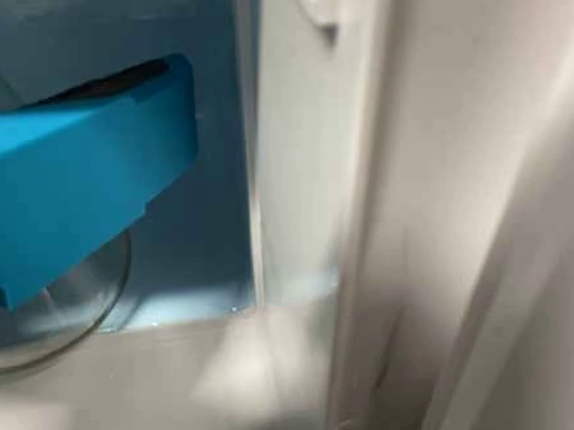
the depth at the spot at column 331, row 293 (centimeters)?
8.6 cm
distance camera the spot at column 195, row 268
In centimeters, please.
22.8 cm
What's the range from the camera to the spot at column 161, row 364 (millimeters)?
202 mm
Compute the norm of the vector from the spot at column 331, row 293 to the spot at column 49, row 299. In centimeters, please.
14.1 cm
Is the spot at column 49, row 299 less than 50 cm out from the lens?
yes
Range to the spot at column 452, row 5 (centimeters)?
5.1 cm
